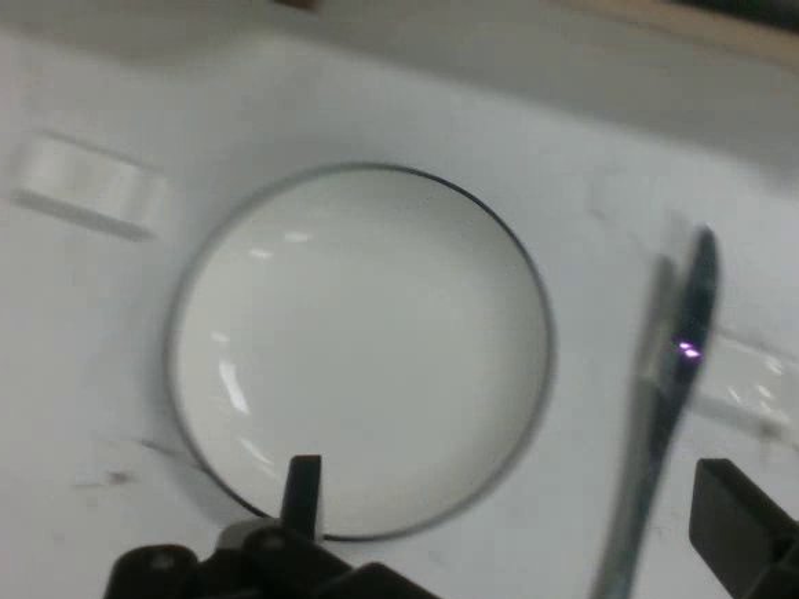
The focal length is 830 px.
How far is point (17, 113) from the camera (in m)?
0.453
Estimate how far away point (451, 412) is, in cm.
42.0
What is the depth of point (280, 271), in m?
0.430
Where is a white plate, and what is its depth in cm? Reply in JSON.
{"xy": [364, 327], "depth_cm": 42.8}
